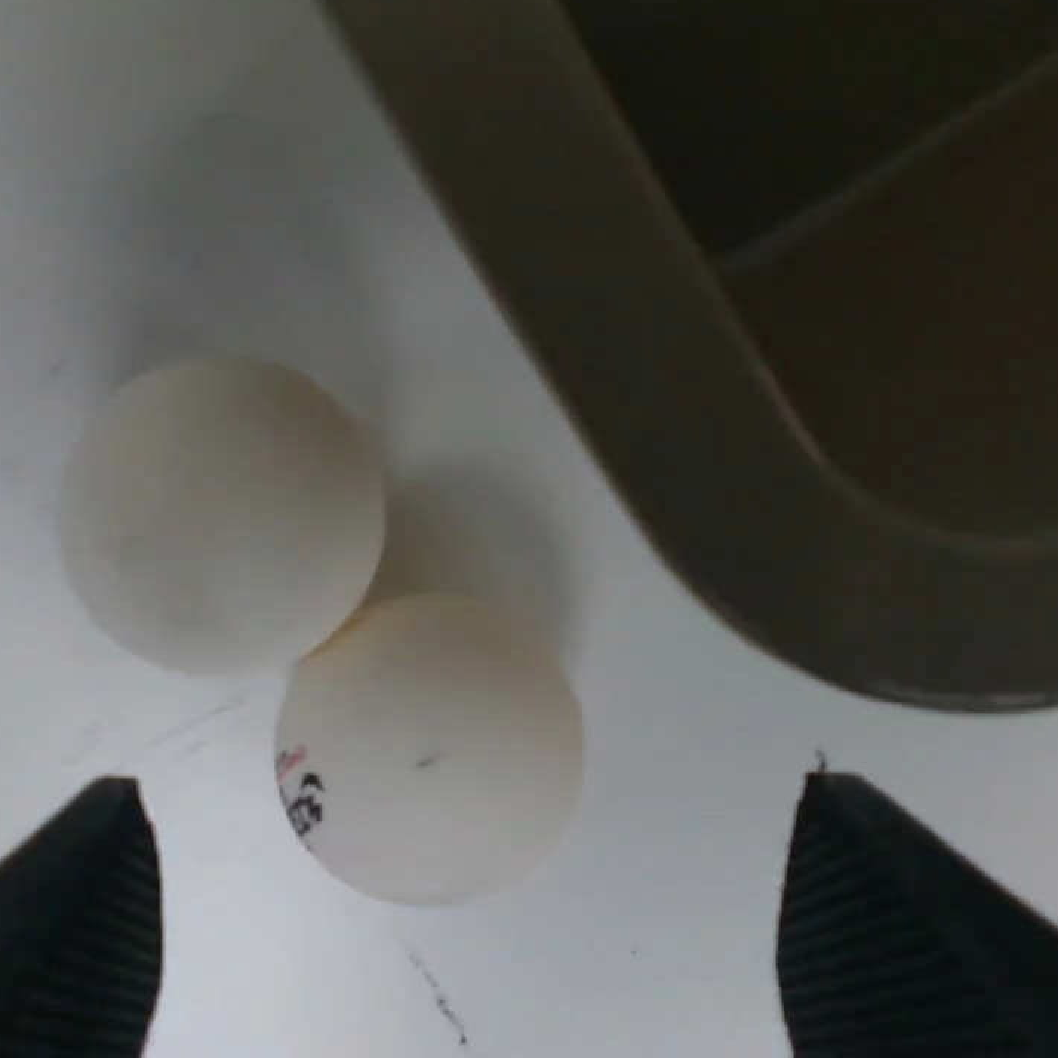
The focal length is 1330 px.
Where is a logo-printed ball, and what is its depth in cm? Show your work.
Position in the image: (428, 749)
Opposite edges: (429, 593), (429, 906)
Size in pixels = 906 - 593 = 313 px
True size ≈ 3.9 cm
Distance from the camera = focal length × true size / size in pixels = 1330 × 3.9 / 313 = 16.6 cm
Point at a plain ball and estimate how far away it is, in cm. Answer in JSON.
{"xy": [224, 511], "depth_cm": 15.2}
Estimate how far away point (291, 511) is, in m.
0.154
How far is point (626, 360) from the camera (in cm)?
10.1
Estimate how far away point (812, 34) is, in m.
0.185
